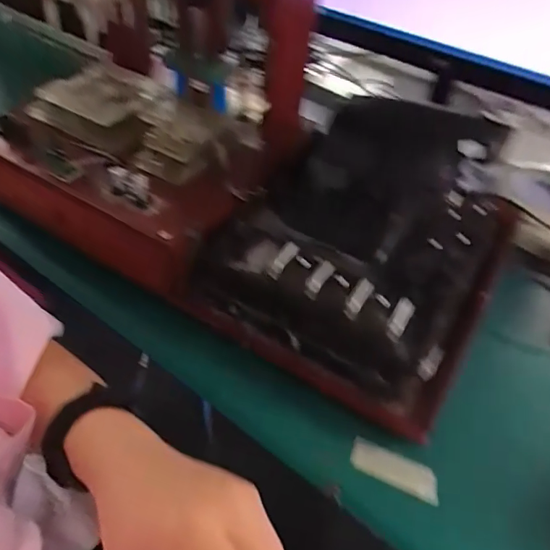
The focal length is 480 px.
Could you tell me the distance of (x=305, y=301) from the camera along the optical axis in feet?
1.15

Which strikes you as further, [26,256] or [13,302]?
[26,256]

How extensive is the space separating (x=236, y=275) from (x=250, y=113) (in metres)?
0.20

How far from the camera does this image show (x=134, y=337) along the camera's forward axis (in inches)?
15.93

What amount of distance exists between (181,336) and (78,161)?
0.18 meters

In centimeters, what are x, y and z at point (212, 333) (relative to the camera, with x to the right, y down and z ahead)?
(-5.3, 4.9, 40.5)

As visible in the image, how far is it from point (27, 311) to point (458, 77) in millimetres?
611

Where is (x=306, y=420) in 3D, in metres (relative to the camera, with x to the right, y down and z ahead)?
(0.024, 0.109, 0.361)

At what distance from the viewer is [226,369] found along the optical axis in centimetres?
38.9

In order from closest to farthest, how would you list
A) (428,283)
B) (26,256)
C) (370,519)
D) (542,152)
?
(370,519) < (428,283) < (26,256) < (542,152)

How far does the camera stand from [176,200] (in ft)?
1.34

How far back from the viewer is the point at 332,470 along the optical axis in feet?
1.12

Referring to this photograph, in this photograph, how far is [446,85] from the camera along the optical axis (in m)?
0.69

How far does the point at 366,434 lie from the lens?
1.160 feet

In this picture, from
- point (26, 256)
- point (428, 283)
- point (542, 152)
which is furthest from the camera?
point (542, 152)

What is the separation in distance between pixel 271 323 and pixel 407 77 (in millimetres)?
510

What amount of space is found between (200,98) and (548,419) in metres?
0.41

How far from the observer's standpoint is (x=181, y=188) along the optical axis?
0.41 meters

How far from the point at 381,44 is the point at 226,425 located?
51.9 centimetres

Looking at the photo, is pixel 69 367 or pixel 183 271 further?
pixel 183 271

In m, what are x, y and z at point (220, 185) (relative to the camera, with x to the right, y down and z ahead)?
(-0.048, -0.079, 0.424)

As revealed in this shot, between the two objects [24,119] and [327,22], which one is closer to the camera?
[24,119]

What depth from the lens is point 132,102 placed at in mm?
462
